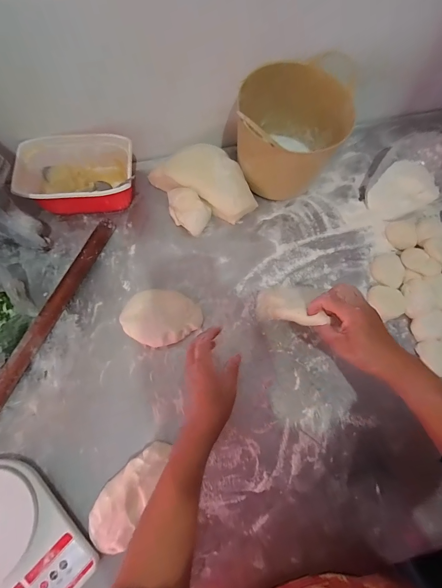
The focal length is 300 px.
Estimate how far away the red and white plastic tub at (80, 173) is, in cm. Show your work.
Opposite edges: (12, 176), (133, 171)
Physical size ~ 23.4 cm
Size in pixels = sqrt((133 - 12)**2 + (176 - 171)**2) = 121 px
Distance = focal length * physical size / size in pixels = 300 * 23.4 / 121 = 58.0 cm
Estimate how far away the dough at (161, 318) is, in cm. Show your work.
Opposite edges: (119, 318), (203, 318)
Physical size ~ 14.7 cm
Size in pixels = 203 - 119 = 84 px
Distance = focal length * physical size / size in pixels = 300 * 14.7 / 84 = 52.5 cm
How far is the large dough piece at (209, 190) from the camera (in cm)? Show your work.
Opposite edges: (186, 147), (233, 224)
Physical size ~ 17.4 cm
Size in pixels = sqrt((233 - 186)**2 + (224 - 147)**2) = 90 px
Distance = focal length * physical size / size in pixels = 300 * 17.4 / 90 = 58.0 cm
